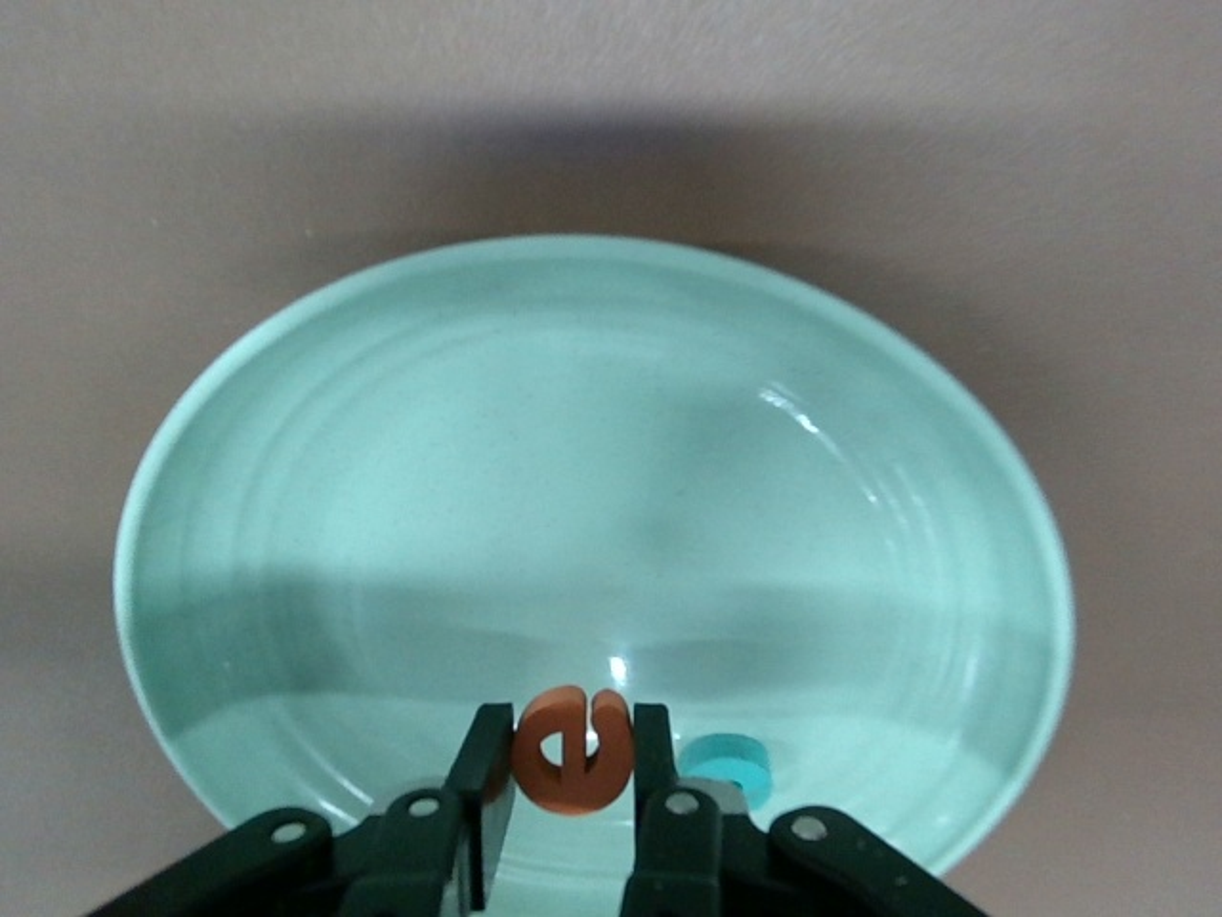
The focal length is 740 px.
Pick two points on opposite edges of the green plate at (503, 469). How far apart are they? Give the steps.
Actual size ≈ 17.8 cm
Opposite edges: (125, 512), (1066, 573)
Size in pixels = √((1066 - 125)² + (573 - 512)²) = 943 px
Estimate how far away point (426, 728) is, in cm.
18.9
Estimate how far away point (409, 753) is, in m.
0.192
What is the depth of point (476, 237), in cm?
13.9
